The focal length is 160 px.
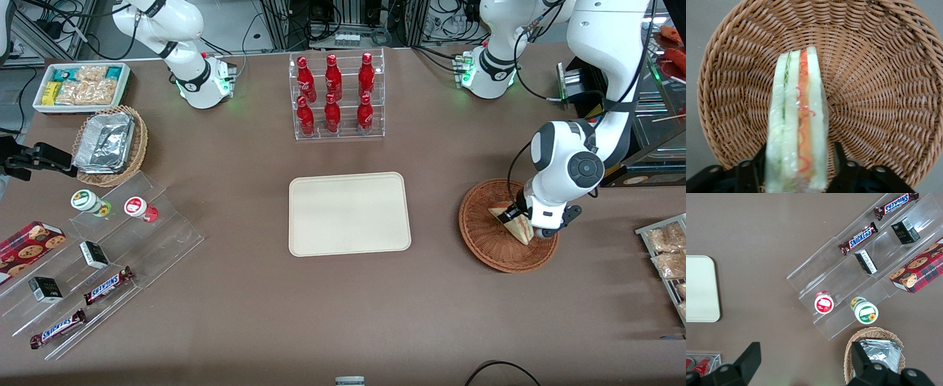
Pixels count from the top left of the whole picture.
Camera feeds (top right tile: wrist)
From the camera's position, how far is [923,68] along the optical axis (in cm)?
16.7

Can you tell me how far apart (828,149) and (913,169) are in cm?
10.9

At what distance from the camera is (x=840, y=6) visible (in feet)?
0.549

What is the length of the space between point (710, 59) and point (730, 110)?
75 millimetres

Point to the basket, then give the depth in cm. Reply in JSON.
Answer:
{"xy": [878, 80], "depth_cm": 20.1}

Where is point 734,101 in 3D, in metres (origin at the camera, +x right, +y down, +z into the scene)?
(-0.113, 0.004, 0.217)

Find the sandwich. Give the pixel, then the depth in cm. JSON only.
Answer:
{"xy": [796, 120], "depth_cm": 14.0}

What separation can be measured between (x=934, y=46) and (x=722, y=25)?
218mm

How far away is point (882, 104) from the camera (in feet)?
0.678

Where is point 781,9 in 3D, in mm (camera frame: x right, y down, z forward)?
(-38, -97, 168)

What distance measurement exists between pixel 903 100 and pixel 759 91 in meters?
0.197

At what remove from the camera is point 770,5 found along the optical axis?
0.531 ft

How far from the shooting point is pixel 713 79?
0.183 meters

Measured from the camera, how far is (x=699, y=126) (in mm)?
255

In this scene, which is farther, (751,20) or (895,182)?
(751,20)

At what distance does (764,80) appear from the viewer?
21.7 cm

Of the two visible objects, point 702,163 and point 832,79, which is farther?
point 702,163

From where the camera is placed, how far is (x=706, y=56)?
173 mm

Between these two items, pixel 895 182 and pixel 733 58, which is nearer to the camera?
pixel 895 182
